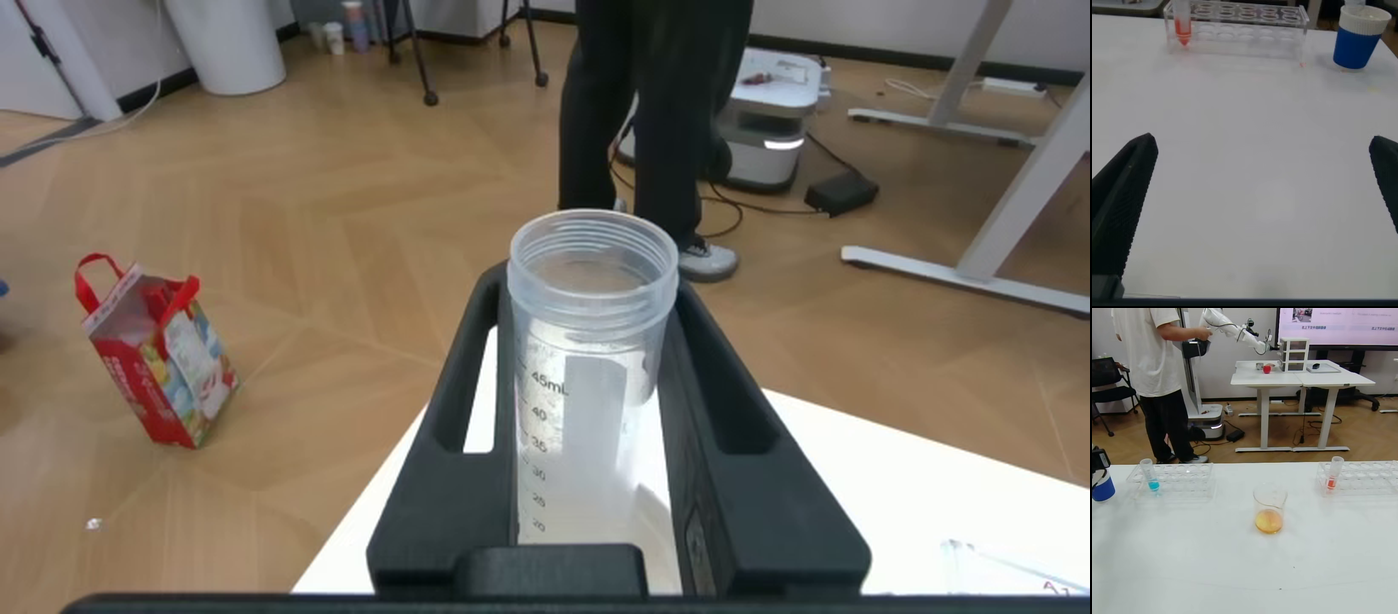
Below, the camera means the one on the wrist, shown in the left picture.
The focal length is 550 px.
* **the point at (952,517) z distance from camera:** 0.7 ft
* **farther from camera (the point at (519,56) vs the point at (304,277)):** The point at (519,56)
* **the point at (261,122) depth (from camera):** 6.9 ft
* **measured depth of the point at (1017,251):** 4.9 ft
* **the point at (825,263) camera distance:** 4.8 ft
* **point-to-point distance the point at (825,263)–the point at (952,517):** 4.6 ft
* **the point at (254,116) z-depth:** 7.0 ft
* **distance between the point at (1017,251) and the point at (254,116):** 8.5 ft
